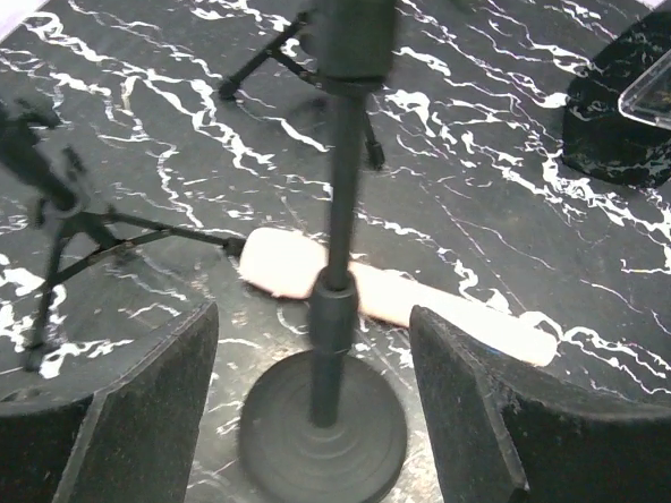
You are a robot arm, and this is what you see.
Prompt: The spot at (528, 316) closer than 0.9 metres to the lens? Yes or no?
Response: Yes.

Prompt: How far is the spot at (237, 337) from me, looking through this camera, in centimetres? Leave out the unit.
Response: 32.8

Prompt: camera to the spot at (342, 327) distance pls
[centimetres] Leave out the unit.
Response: 18.9

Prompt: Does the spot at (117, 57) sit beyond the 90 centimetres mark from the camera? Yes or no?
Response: No.

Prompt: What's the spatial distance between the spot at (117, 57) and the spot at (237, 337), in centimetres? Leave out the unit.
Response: 28.9

